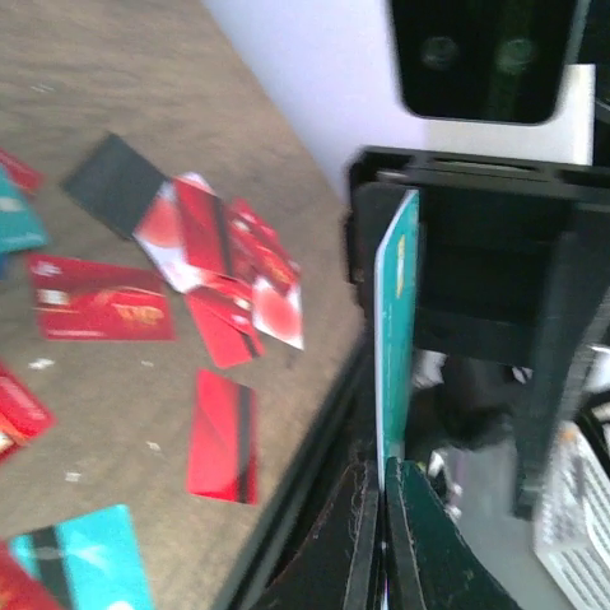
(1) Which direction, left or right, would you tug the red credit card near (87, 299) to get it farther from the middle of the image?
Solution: left
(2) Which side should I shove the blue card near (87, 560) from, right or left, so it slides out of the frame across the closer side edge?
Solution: right
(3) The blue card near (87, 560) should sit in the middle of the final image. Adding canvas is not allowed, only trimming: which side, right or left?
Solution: right
